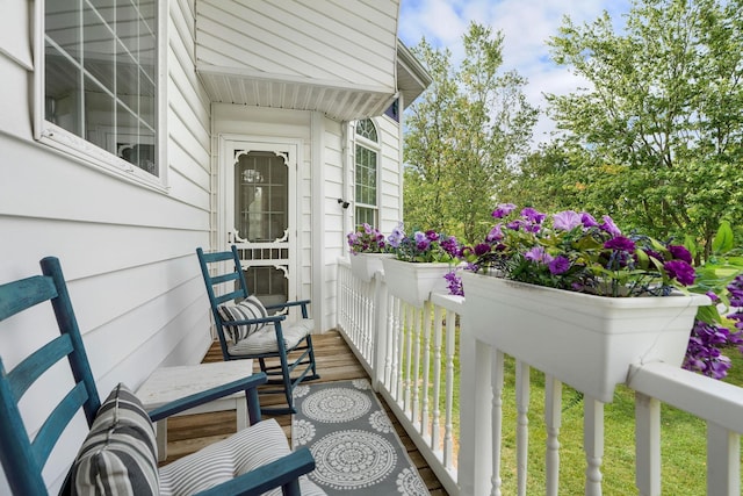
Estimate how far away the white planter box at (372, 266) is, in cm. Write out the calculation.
Endpoints: (349, 256), (392, 256)
Actual size ≈ 34.9 cm
Size in the image = 392 - 349 = 43 px
Focal length ≈ 340 px
Distance = focal length * actual size / size in the image = 340 * 34.9 / 43 = 276.0 cm
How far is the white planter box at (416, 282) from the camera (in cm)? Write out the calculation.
Endpoints: (383, 267), (450, 267)
Actual size ≈ 33.0 cm
Size in the image = 450 - 383 = 67 px
Distance = focal length * actual size / size in the image = 340 * 33.0 / 67 = 167.5 cm
